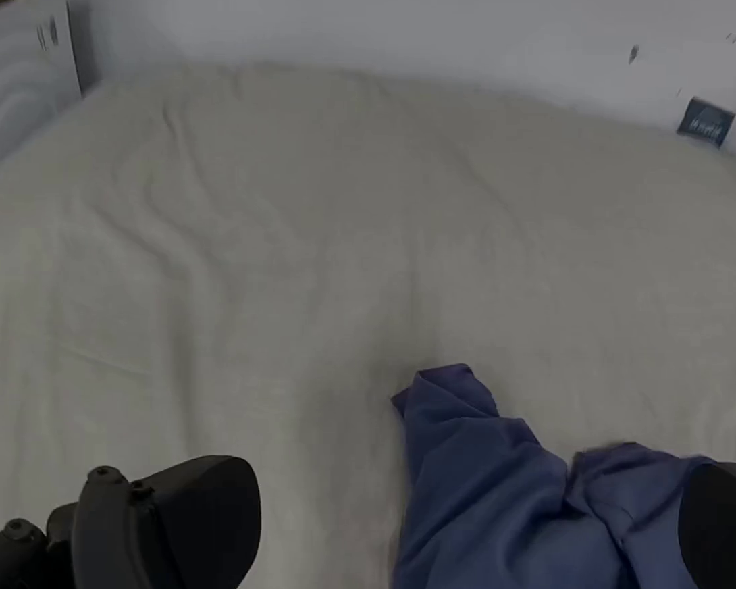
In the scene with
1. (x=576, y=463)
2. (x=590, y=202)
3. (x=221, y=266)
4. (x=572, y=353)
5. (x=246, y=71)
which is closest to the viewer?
(x=576, y=463)

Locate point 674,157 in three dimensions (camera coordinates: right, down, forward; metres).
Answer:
(0.635, -0.295, 0.595)

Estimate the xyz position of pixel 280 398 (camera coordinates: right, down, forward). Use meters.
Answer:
(-0.068, 0.077, 0.284)

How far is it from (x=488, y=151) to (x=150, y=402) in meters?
0.53

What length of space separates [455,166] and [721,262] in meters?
0.42

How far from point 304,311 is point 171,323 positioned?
123 mm

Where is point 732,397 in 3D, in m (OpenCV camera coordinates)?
(0.358, 0.116, 0.256)

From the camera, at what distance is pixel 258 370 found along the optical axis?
29.8cm

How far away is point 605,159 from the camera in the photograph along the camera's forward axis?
554 millimetres

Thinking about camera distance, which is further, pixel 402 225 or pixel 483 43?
pixel 483 43

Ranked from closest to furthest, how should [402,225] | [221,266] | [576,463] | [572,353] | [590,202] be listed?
1. [576,463]
2. [572,353]
3. [221,266]
4. [402,225]
5. [590,202]

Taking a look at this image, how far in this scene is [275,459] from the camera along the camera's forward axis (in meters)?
0.25

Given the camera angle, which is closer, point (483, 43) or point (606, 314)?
point (606, 314)

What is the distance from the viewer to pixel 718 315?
32.4cm

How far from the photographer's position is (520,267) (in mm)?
375

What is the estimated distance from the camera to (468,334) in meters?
0.32

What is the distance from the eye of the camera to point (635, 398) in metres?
0.27

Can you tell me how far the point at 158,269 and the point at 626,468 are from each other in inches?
17.50

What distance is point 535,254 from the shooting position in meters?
0.39

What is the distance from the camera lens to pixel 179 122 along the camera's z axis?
57.6 cm

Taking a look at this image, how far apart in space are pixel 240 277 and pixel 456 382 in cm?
21.8

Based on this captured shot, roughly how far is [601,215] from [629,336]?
0.671 ft
